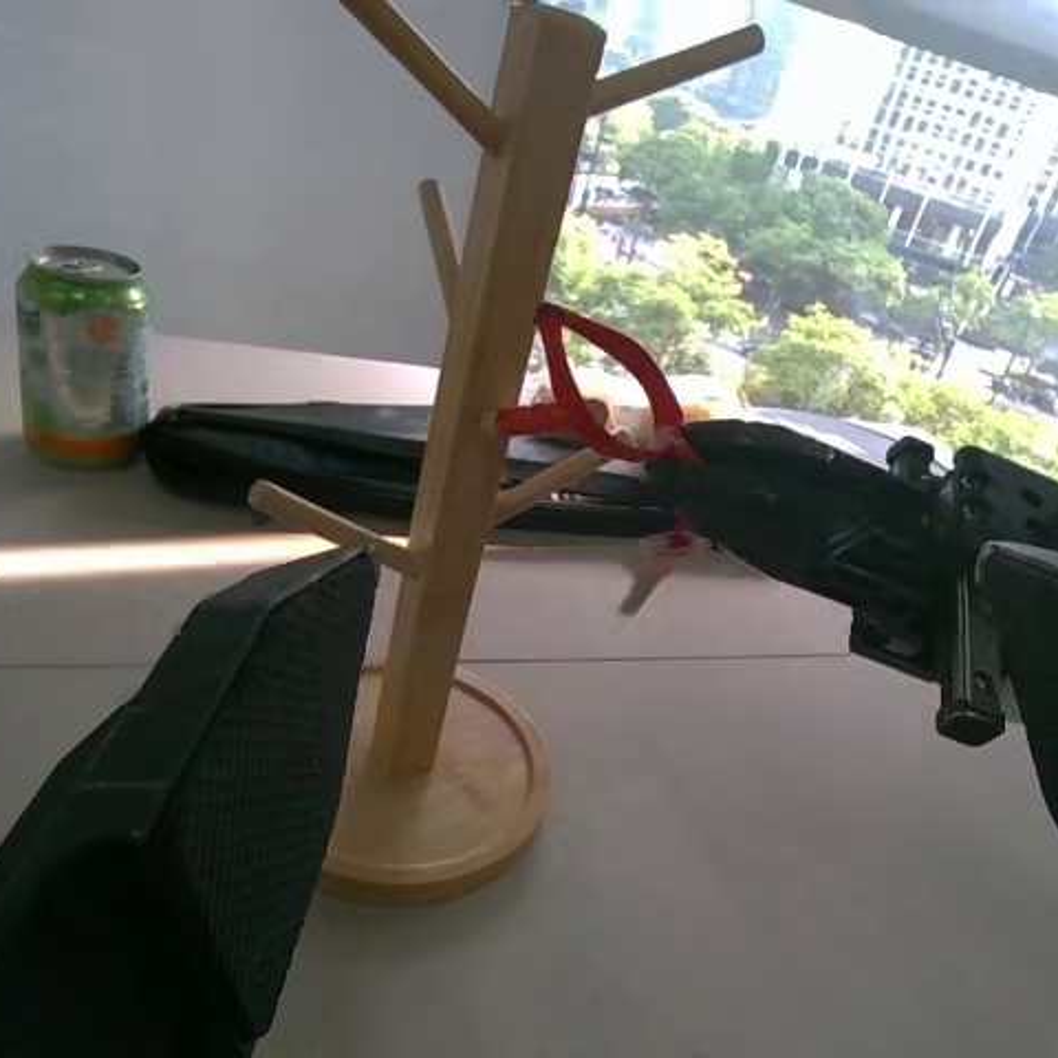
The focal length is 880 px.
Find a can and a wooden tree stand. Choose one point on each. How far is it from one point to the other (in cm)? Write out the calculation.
Can: pixel (82, 355), depth ≈ 44.3 cm
Wooden tree stand: pixel (477, 422), depth ≈ 24.2 cm
Gap across the image ≈ 24.1 cm
Depth gap = 44.3 − 24.2 = 20.1 cm
Distance = √(gap across the image² + depth gap²) = √(24.1² + 20.1²) = 31.4 cm
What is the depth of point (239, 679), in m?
0.067
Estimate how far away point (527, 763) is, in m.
0.337
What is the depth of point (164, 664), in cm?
6.9
